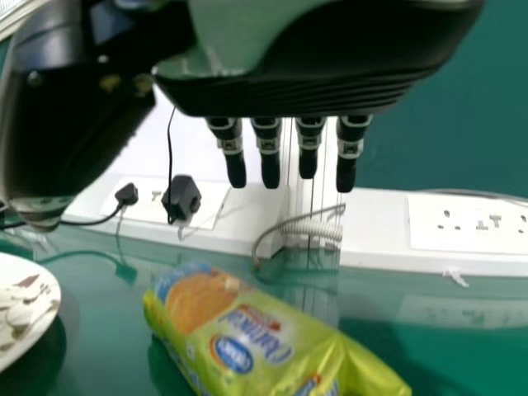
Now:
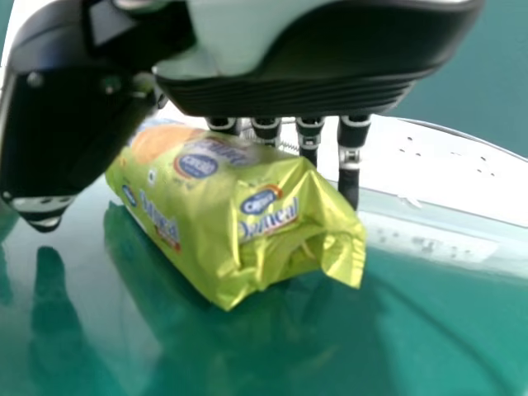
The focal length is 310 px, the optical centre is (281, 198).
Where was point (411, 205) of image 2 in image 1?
[457, 284]
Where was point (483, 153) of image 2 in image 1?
[521, 212]
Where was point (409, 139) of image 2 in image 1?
[446, 212]
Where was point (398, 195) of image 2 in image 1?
[442, 274]
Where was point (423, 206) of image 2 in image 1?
[470, 282]
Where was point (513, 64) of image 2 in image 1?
out of view
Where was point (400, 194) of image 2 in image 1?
[444, 272]
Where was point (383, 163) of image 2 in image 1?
[423, 243]
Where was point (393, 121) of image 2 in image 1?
[428, 196]
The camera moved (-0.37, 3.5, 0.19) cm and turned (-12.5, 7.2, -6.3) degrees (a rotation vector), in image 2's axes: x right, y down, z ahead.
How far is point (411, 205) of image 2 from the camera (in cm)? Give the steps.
Match in image 1: (457, 284)
Lens distortion: too large to triangulate
Depth: about 34.5 cm
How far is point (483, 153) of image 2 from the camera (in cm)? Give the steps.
Match in image 1: (521, 212)
Lens distortion: too large to triangulate
Depth: about 38.7 cm
